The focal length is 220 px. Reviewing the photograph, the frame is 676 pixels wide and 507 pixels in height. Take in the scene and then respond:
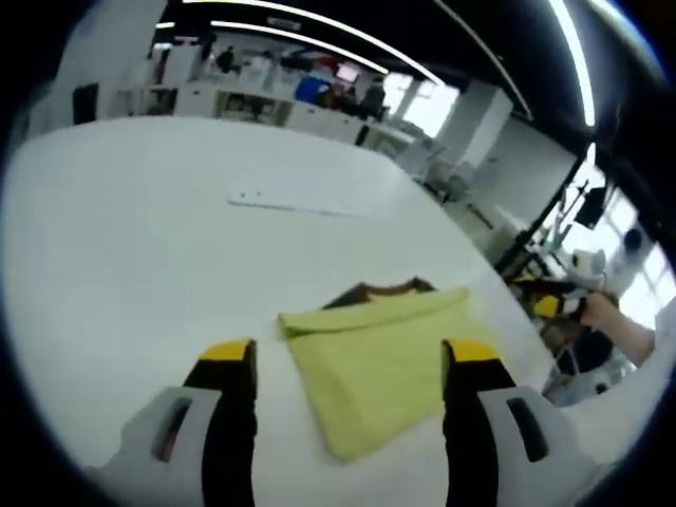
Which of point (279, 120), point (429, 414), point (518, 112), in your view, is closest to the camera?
point (429, 414)

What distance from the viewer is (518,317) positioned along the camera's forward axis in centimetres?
47.5

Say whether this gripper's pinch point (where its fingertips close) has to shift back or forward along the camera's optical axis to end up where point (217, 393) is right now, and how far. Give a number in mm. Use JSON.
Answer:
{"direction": "back", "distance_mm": 69}

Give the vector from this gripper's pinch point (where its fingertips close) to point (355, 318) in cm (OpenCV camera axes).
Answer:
(1.3, 4.1, 15.8)

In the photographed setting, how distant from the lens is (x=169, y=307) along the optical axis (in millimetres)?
188

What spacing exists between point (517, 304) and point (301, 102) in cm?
224.0

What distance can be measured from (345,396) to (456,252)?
1.695 feet

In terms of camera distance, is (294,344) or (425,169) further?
(425,169)

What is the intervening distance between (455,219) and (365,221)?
3525mm

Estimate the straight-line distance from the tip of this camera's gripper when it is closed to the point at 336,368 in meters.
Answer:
0.128

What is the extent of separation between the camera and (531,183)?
3.230 m

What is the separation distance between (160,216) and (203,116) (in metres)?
1.995

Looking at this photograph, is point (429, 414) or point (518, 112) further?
point (518, 112)

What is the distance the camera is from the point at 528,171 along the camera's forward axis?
10.721ft

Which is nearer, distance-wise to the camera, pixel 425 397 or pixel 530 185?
pixel 425 397

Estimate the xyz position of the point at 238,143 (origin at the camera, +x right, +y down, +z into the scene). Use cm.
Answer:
(-33.0, -31.6, 56.9)

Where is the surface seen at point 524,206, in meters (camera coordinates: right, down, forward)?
(3.549, -0.831, 3.427)

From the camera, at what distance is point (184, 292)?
21.2 cm

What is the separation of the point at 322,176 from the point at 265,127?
0.442m

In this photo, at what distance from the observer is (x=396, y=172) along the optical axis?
955 mm

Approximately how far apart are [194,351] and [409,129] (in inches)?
181.49

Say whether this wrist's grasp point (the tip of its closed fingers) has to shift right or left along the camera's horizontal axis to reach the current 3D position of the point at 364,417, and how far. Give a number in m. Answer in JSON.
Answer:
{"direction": "right", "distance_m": 0.021}

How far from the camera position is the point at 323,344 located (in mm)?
240

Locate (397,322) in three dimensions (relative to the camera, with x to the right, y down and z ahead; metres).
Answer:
(0.073, 0.109, 0.309)

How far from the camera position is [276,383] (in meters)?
0.188

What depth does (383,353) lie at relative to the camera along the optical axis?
0.260 meters

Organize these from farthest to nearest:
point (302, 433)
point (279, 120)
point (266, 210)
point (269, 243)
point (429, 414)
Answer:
1. point (279, 120)
2. point (266, 210)
3. point (269, 243)
4. point (429, 414)
5. point (302, 433)
